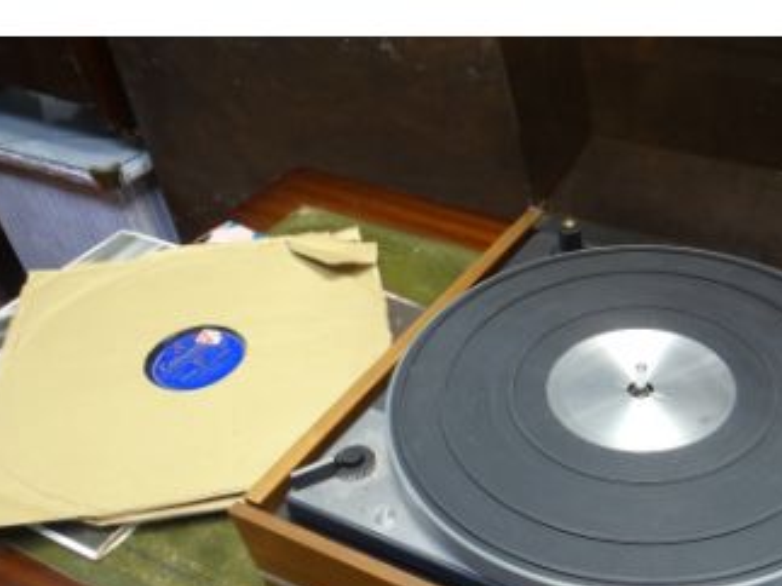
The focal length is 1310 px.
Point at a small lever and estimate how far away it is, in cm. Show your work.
Position in the image: (335, 466)
Edges: (289, 483), (371, 454)
Size in the image = sqrt((371 - 289)^2 + (483 - 454)^2) = 87 px
Actual size ≈ 4.6 cm
Distance = focal length * actual size / size in the image = 1310 * 4.6 / 87 = 69.3 cm
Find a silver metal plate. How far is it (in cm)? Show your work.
Position in the image: (640, 391)
Edges: (548, 388), (734, 393)
Size in the image = sqrt((734 - 548)^2 + (393 - 388)^2) = 186 px
Actual size ≈ 10.0 cm
Distance = focal length * actual size / size in the image = 1310 * 10.0 / 186 = 70.4 cm
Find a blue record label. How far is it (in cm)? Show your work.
Position in the image: (194, 359)
Edges: (146, 374), (243, 345)
Size in the image = sqrt((243 - 146)^2 + (374 - 345)^2) = 101 px
Actual size ≈ 6.5 cm
Distance = focal length * actual size / size in the image = 1310 * 6.5 / 101 = 84.3 cm
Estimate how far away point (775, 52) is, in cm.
79.3
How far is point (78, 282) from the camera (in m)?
0.911
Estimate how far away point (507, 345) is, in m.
0.729
